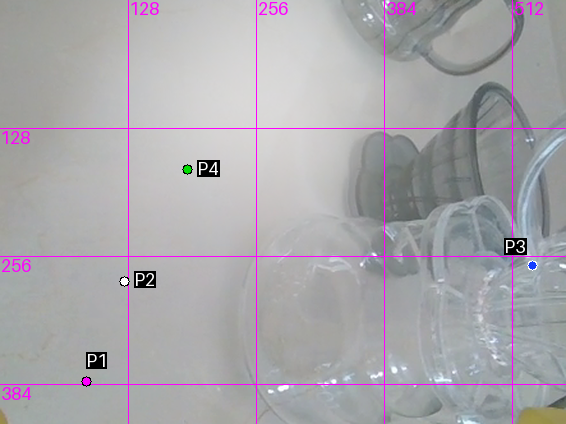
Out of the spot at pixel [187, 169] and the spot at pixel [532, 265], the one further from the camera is the spot at pixel [187, 169].
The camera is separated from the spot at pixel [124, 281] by 193 millimeters.
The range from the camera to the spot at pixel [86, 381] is 174 millimeters.
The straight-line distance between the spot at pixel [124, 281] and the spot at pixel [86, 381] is 40 millimeters.
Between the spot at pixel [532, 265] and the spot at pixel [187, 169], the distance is 143 millimeters.
